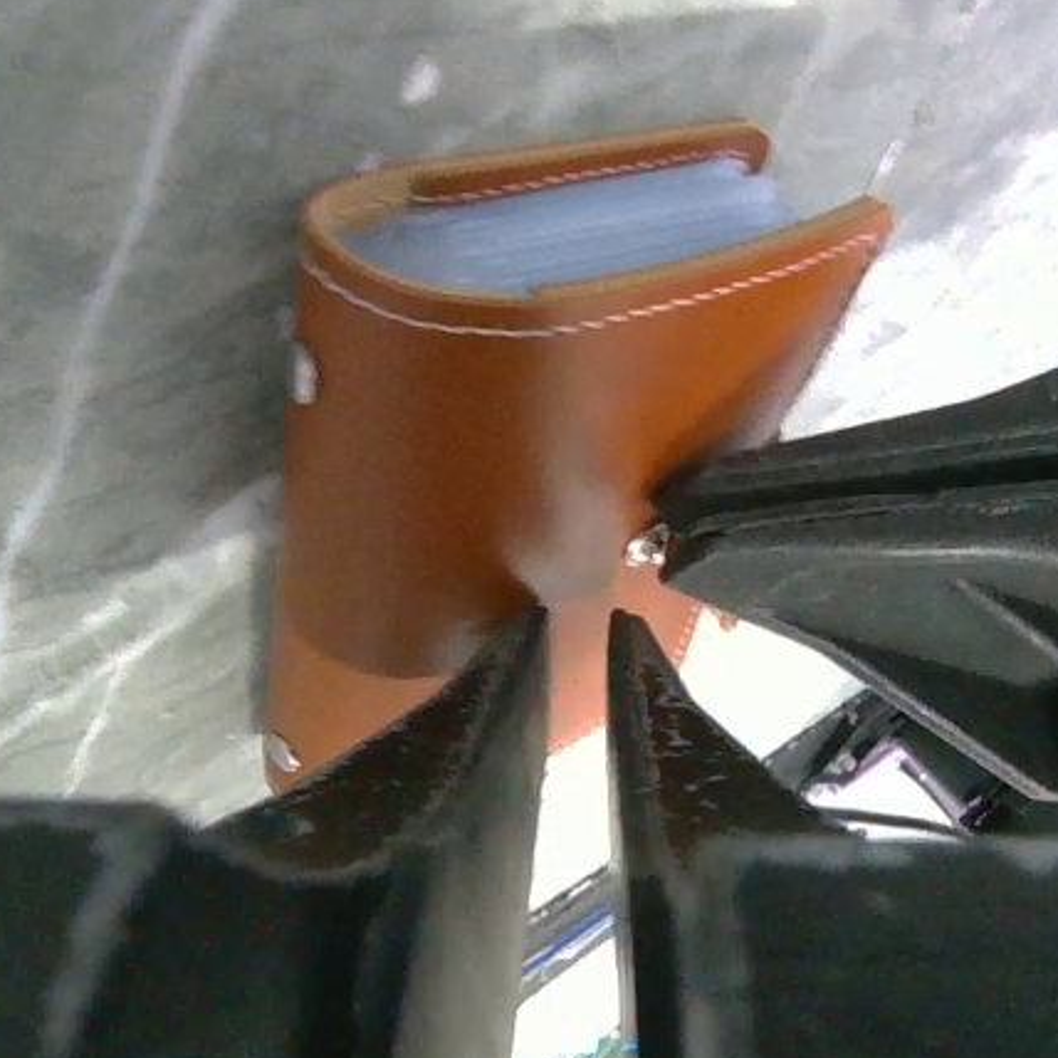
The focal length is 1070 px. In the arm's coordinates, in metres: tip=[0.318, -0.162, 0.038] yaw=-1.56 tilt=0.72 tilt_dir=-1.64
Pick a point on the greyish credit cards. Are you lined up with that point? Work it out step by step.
Greyish credit cards: at (562, 221)
Spot straight below the gripper: (571, 628)
Gap right in the image ≈ 0.014 m
Gap up in the image ≈ 0.054 m
Image right, in the arm's axes = (cos(yaw), sin(yaw)) = (cos(-1.56), sin(-1.56)) = (0.011, -1.000)
Image up, in the arm's axes = (-sin(yaw), cos(yaw)) = (1.000, 0.011)
Move = gap right × image right + gap up × image up = 0.014 × (0.011, -1.000) + 0.054 × (1.000, 0.011) = (0.054, -0.013) m
New position = tip + move = (0.318, -0.162) + (0.054, -0.013) = (0.372, -0.175) m
Distance to move = √(0.054² + (-0.013)²) = 0.056 m
Lined up (within 0.02 m)? 0.056 ≥ 0.02, so no
